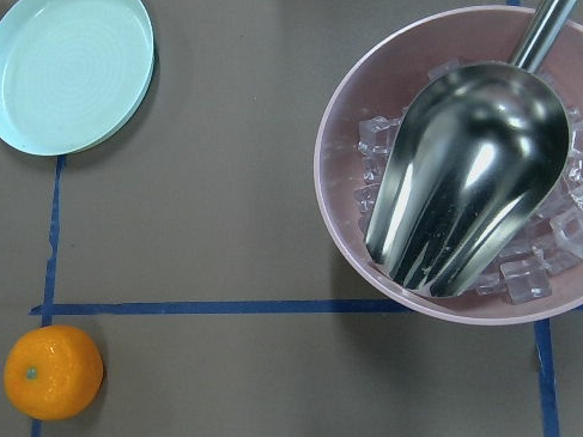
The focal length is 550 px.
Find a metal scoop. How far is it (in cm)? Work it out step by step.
Location: (478, 157)
Edges: (444, 75), (563, 164)
Apparent size = sqrt((563 - 444)^2 + (164 - 75)^2) = 149 px
Real size ≈ 8.8 cm
Depth = focal length * real size / apparent size = 550 * 8.8 / 149 = 32.5 cm
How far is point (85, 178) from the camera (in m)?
0.51
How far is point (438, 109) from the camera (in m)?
0.35
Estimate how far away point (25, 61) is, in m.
0.56
